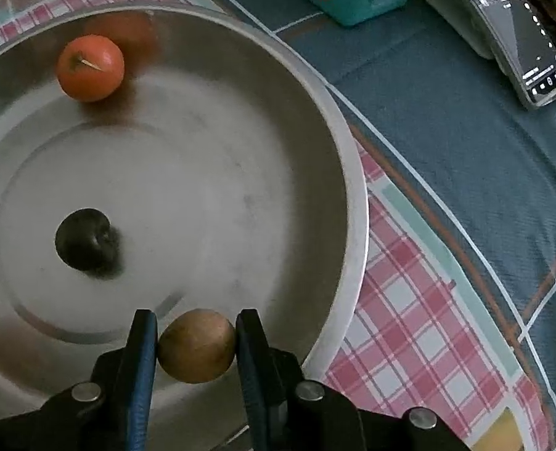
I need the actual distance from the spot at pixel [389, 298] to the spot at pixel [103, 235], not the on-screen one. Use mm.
125 mm
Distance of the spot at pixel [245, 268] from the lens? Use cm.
16.2 cm
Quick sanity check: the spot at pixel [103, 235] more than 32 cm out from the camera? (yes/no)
no
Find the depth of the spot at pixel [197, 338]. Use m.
0.107 m
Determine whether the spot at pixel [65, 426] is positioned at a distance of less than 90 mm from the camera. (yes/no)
yes
